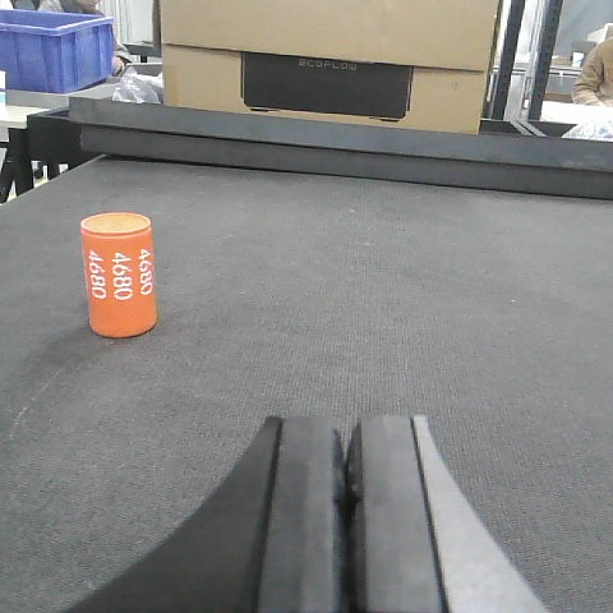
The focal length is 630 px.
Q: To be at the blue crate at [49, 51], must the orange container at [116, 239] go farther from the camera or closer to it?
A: Farther
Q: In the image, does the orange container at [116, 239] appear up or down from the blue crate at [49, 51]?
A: Down
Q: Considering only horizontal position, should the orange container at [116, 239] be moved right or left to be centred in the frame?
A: Right
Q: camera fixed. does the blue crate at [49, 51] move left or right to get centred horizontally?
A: Right
